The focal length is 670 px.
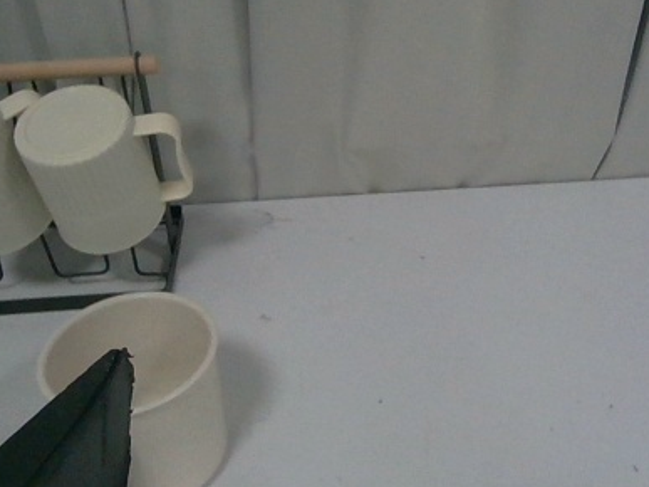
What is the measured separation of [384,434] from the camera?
414 mm

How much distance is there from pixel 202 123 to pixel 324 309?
0.199 meters

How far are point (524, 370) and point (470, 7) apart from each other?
286 millimetres

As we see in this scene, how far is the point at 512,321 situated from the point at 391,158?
0.665 feet

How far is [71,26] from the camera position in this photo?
0.509m

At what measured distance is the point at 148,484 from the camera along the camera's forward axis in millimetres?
362

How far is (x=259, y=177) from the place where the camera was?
0.627 meters

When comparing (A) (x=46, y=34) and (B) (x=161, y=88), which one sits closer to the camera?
(A) (x=46, y=34)

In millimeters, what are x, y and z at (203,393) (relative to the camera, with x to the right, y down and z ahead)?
(-62, 77, 348)

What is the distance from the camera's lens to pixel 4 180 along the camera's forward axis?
43.0 centimetres

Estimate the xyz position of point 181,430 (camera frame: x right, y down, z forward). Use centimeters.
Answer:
(-7.3, 9.5, 34.7)

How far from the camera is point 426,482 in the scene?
384 millimetres

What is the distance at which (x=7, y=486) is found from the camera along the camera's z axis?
73mm

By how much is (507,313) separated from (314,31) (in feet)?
0.877

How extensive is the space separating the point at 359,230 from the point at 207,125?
16.4cm

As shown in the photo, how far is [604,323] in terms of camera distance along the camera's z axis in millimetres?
494

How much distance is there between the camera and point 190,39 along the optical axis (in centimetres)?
52.6

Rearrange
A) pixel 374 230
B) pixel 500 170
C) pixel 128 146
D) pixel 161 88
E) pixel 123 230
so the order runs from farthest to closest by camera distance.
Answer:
1. pixel 500 170
2. pixel 374 230
3. pixel 161 88
4. pixel 123 230
5. pixel 128 146

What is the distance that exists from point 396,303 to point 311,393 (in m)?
0.111

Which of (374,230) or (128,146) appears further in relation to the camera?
(374,230)

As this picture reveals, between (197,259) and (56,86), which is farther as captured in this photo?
(197,259)

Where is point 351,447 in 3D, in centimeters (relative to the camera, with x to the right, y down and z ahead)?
(1.6, 12.1, 40.7)

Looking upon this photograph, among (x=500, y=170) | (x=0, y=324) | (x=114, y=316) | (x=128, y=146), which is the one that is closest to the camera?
(x=114, y=316)
